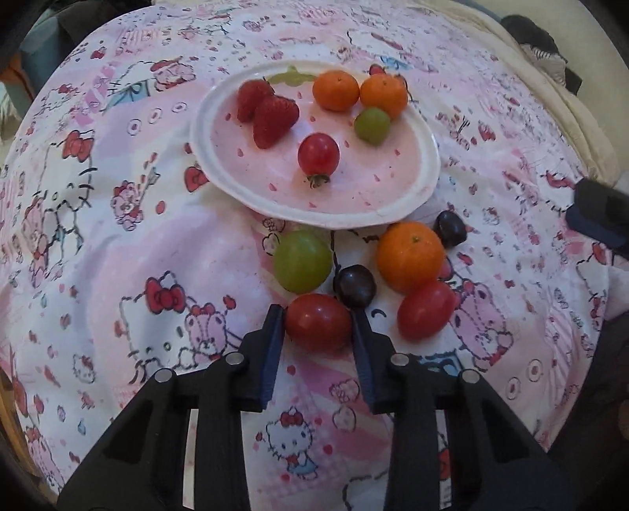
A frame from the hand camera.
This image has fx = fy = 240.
The distance from the camera to pixel (x=276, y=100) is one hundred fifty-seven millimetres.
The real-world distance between pixel (x=219, y=150) and pixel (x=276, y=100) is approximately fifty-eight millimetres.
The distance from the camera to pixel (x=440, y=162) is one hundred sixty-seven millimetres.
Pixel (x=493, y=233) sits one hundred sixty-nine millimetres from the camera.
Of pixel (x=196, y=291) and pixel (x=478, y=232), the more distant from the viewpoint is pixel (x=478, y=232).
In this photo, of pixel (x=219, y=150) and pixel (x=240, y=378), the one closer to the camera is pixel (x=240, y=378).
